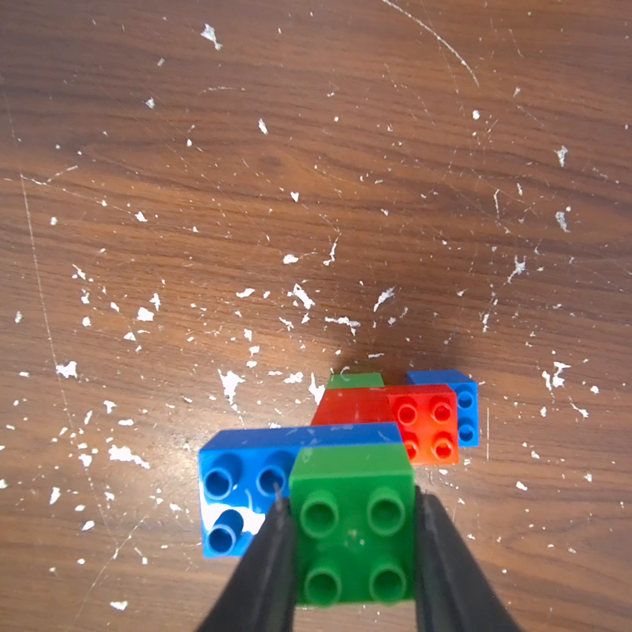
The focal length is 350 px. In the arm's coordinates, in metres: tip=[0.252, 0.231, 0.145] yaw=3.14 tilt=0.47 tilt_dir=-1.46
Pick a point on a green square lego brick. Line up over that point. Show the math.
Green square lego brick: pixel (350, 483)
Spot straight below the gripper: (346, 521)
Gap right in the image ≈ 0.002 m
Gap up in the image ≈ 0.013 m
Image right, in the arm's axes = (cos(yaw), sin(yaw)) = (cos(3.14), sin(3.14)) = (-1.000, 0.002)
Image up, in the arm's axes = (-sin(yaw), cos(yaw)) = (-0.002, -1.000)
Move = gap right × image right + gap up × image up = 0.002 × (-1.000, 0.002) + 0.013 × (-0.002, -1.000) = (-0.002, -0.013) m
Goal = tip + move = (0.252, 0.231) + (-0.002, -0.013) = (0.250, 0.218) m
Length of the move = √((-0.002)² + (-0.013)²) = 0.013 m
Already lined up (within 0.02 m)? 0.013 < 0.02, so yes
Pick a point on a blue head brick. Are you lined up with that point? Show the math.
Blue head brick: pixel (245, 462)
Spot straight below the gripper: (346, 521)
Gap right in the image ≈ -0.031 m
Gap up in the image ≈ 0.010 m
Image right, in the arm's axes = (cos(yaw), sin(yaw)) = (cos(3.14), sin(3.14)) = (-1.000, 0.002)
Image up, in the arm's axes = (-sin(yaw), cos(yaw)) = (-0.002, -1.000)
Move = gap right × image right + gap up × image up = -0.031 × (-1.000, 0.002) + 0.010 × (-0.002, -1.000) = (0.031, -0.010) m
Goal = tip + move = (0.252, 0.231) + (0.031, -0.010) = (0.283, 0.221) m
Length of the move = √(0.031² + (-0.010)²) = 0.033 m
Lined up (within 0.02 m)? 0.033 ≥ 0.02, so no
